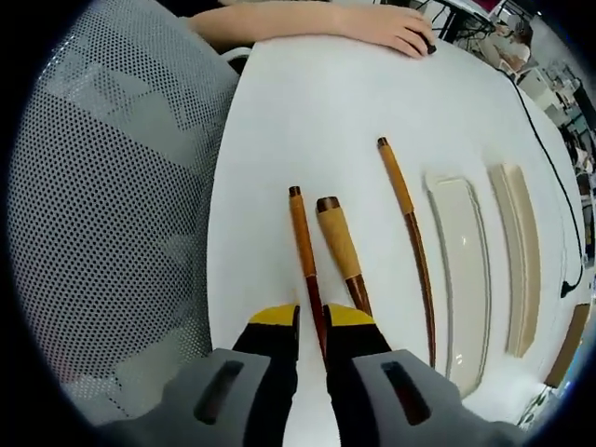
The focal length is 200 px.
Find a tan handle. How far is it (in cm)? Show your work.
Location: (331, 219)
Edge pixels: (324, 198), (350, 277)
Apparent span = √((350 - 324)² + (277 - 198)²) = 83 px
Physical span ≈ 5.5 cm
Distance = focal length × physical span / apparent span = 200 × 5.5 / 83 = 13.3 cm
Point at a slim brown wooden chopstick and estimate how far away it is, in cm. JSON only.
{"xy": [398, 183], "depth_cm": 13.4}
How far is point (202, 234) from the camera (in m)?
0.158
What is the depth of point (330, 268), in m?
0.126
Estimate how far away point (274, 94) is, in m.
0.159
